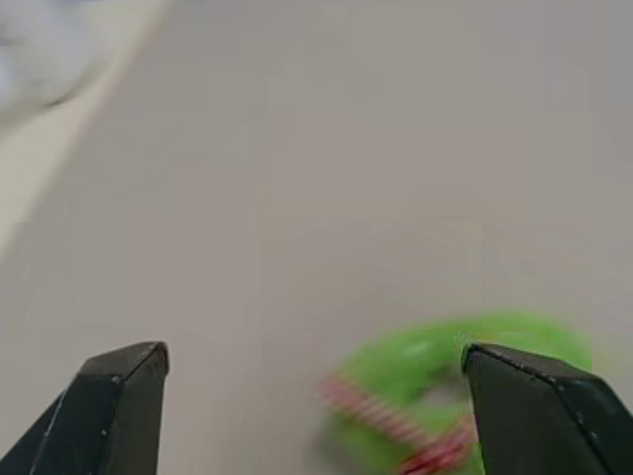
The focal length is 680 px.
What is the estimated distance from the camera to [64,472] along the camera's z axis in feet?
0.20

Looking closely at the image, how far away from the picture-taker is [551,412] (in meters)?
0.08

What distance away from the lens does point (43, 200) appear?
1.636 feet

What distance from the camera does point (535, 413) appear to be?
0.266 feet

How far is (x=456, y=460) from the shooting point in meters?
0.18

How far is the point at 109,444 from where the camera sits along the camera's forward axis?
0.217ft
